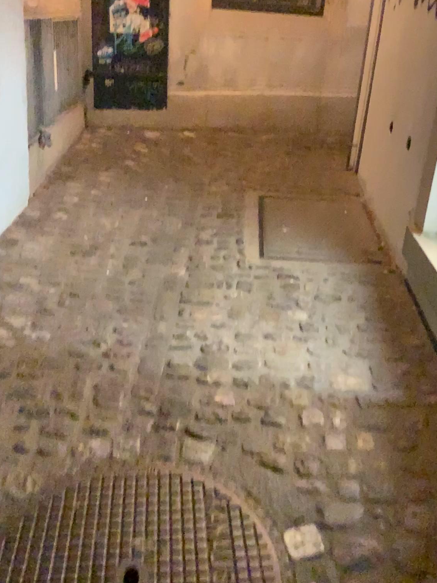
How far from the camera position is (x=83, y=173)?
12.8ft

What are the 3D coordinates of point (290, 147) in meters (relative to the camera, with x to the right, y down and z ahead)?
(0.58, -1.17, 4.93)

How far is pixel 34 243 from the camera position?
9.54 ft

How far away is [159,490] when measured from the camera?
167cm

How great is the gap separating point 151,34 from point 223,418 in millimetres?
3586

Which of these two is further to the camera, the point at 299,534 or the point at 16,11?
the point at 16,11

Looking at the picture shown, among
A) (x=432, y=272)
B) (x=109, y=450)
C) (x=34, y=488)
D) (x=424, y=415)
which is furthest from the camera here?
(x=432, y=272)

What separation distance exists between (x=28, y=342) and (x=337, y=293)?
1.29 meters

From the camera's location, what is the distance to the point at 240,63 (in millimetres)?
4924

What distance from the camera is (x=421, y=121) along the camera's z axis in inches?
105

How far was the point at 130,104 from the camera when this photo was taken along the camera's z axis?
4739 mm

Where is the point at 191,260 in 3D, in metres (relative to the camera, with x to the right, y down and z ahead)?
(-0.13, -0.14, 2.91)

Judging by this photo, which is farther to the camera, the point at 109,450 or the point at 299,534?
the point at 109,450

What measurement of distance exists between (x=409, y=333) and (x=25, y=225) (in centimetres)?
190

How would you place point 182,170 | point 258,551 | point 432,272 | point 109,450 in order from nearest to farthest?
point 258,551 → point 109,450 → point 432,272 → point 182,170

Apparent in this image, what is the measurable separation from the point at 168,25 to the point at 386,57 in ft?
6.22

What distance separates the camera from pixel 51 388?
6.61ft

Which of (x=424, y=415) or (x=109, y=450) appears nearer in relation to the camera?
(x=109, y=450)

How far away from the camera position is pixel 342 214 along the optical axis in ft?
11.7

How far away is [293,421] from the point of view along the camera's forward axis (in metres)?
1.92

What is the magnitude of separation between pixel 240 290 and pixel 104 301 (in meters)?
0.59

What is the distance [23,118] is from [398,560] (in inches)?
100

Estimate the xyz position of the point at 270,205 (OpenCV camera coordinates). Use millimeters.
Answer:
(306, -509, 3624)
